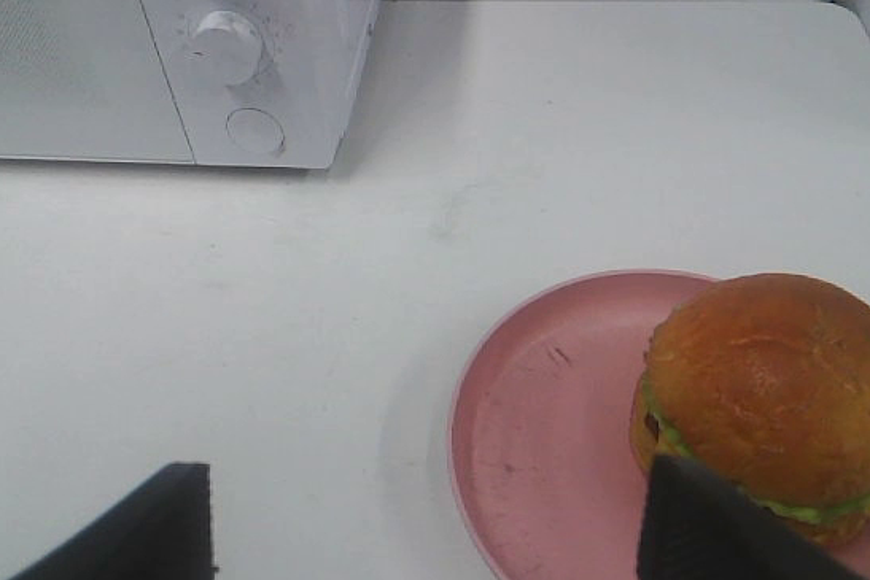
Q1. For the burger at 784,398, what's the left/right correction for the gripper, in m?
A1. Right: 0.14 m.

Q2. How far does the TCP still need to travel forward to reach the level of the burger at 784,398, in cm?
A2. About 16 cm.

